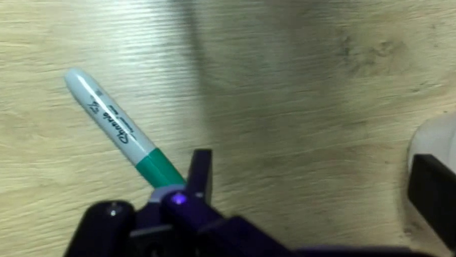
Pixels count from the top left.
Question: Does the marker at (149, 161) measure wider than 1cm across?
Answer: yes

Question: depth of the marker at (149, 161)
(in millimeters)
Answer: about 294mm

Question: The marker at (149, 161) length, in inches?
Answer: about 4.7in

